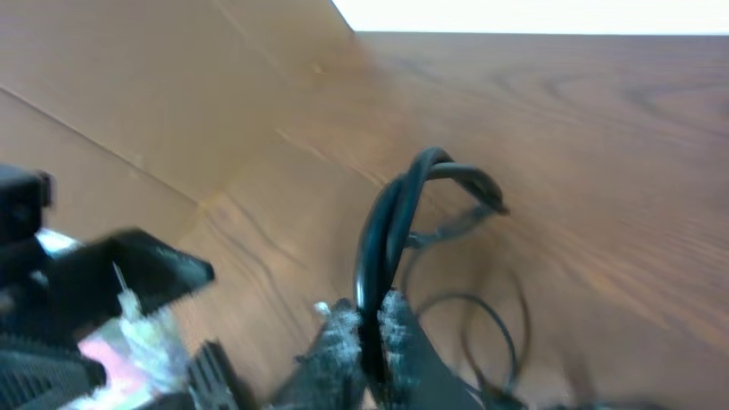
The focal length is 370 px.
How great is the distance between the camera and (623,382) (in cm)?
32.4

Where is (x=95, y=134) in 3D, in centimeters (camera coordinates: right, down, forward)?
(-52.9, -13.6, 72.7)

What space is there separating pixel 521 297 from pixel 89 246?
403mm

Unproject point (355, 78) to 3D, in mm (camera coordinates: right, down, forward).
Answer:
(-12, -288, 850)

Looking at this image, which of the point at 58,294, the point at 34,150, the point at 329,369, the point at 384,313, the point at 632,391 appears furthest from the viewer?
the point at 34,150

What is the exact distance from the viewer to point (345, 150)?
2.384 feet

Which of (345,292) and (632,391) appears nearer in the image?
(632,391)

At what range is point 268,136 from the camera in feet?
3.097

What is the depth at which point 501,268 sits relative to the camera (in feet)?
1.432

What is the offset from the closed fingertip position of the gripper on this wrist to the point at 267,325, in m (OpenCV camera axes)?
(-0.155, 0.165, 0.511)

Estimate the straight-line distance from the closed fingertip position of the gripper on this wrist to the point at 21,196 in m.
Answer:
0.226

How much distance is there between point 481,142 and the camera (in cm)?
55.0

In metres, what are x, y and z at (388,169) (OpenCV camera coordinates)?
(0.047, -0.058, 0.632)

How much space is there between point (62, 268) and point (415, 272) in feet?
1.244

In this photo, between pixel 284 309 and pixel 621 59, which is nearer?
pixel 621 59

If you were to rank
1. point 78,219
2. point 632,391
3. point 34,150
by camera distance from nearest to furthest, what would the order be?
point 632,391, point 34,150, point 78,219

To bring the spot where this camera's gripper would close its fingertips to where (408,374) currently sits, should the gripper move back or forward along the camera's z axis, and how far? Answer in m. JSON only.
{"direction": "back", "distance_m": 0.033}

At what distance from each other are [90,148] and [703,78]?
98.6 centimetres

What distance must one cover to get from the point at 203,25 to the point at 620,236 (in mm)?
823

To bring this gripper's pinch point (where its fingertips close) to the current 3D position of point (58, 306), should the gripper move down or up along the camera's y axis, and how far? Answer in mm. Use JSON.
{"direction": "down", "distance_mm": 30}

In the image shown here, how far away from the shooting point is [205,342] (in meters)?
0.644

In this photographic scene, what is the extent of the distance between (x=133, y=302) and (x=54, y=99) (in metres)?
0.608

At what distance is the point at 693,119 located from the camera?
1.320ft

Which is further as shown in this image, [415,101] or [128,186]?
[128,186]

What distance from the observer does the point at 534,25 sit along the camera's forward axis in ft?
1.948

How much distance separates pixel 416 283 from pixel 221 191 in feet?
2.053

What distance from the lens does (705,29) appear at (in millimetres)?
442
